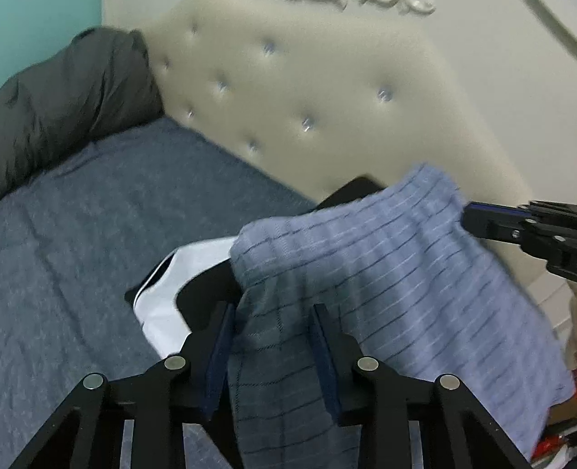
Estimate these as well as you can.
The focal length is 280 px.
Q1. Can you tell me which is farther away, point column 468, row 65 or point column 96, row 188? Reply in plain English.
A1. For point column 468, row 65 versus point column 96, row 188, the deeper object is point column 96, row 188.

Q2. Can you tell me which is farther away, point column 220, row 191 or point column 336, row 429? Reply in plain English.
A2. For point column 220, row 191 versus point column 336, row 429, the deeper object is point column 220, row 191.

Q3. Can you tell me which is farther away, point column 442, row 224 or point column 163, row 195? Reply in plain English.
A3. For point column 442, row 224 versus point column 163, row 195, the deeper object is point column 163, row 195.

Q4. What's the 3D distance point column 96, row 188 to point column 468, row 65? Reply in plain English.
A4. The distance of point column 96, row 188 from point column 468, row 65 is about 0.631 m.

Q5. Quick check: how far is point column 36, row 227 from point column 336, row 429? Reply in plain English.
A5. distance from point column 36, row 227 to point column 336, row 429 is roughly 0.559 m

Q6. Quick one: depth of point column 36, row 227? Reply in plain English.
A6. Point column 36, row 227 is at a depth of 0.362 m.

